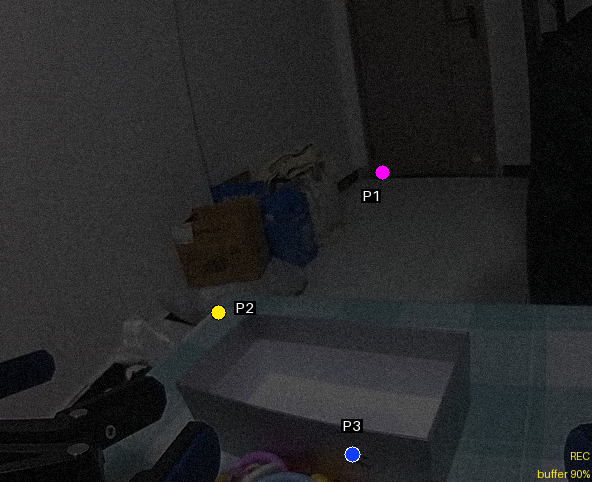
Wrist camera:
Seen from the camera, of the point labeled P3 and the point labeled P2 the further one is the point labeled P2.
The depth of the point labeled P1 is 270.0cm.
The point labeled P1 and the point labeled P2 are 237.3cm apart.
